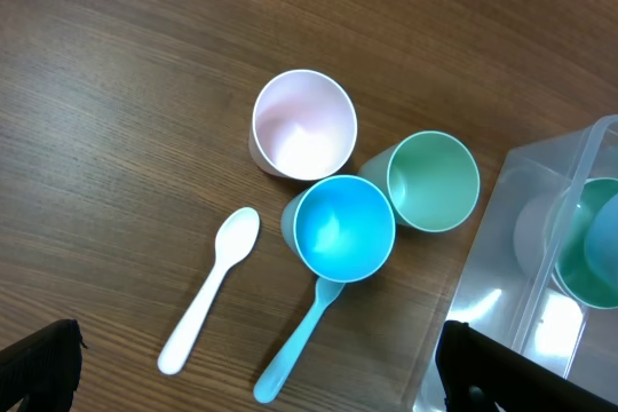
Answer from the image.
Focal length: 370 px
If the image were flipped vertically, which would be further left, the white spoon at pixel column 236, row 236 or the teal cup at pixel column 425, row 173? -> the white spoon
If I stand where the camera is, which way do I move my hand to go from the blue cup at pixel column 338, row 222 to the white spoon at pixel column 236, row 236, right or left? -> left
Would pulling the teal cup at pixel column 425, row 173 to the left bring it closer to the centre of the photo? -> yes
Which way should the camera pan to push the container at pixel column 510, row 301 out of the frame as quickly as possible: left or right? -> left
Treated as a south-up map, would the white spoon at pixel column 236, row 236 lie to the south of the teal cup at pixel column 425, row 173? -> no
